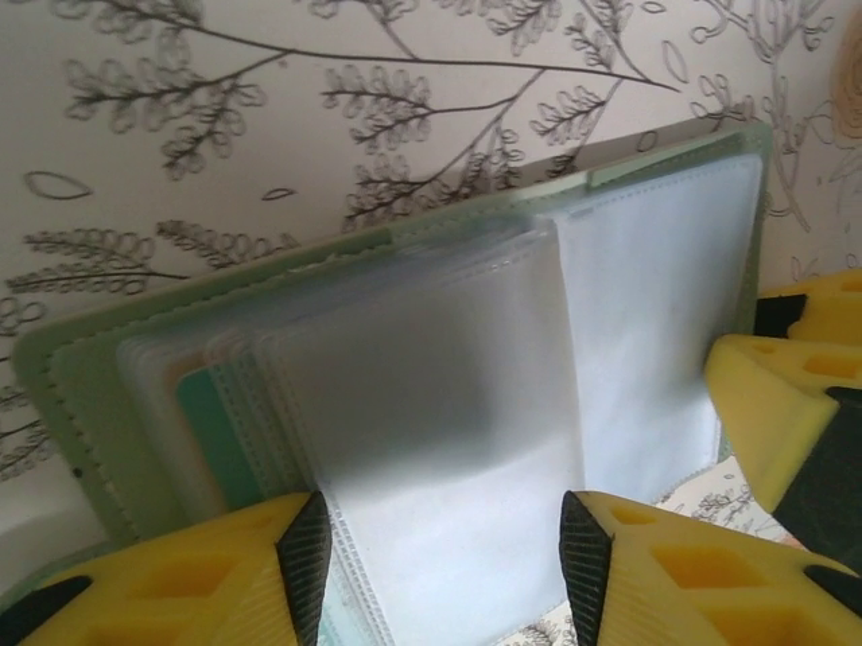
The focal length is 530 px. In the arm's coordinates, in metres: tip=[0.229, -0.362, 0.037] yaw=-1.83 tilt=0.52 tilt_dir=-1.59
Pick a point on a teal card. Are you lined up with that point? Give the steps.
Teal card: at (216, 434)
Spot straight below the gripper: (417, 482)
Offset right in the picture: about -0.034 m
Offset up in the picture: about 0.018 m
Picture right, in the arm's axes = (cos(yaw), sin(yaw)) = (cos(-1.83), sin(-1.83)) = (-0.256, -0.967)
Picture up, in the arm's axes = (-sin(yaw), cos(yaw)) = (0.967, -0.256)
Move = offset right * picture right + offset up * picture up = -0.034 * (-0.256, -0.967) + 0.018 * (0.967, -0.256) = (0.026, 0.028) m
New position = tip + move = (0.229, -0.362) + (0.026, 0.028) = (0.255, -0.334) m
Distance to move = sqrt(0.026^2 + 0.028^2) = 0.038 m
Lined up (within 0.02 m)? 0.038 >= 0.02, so no
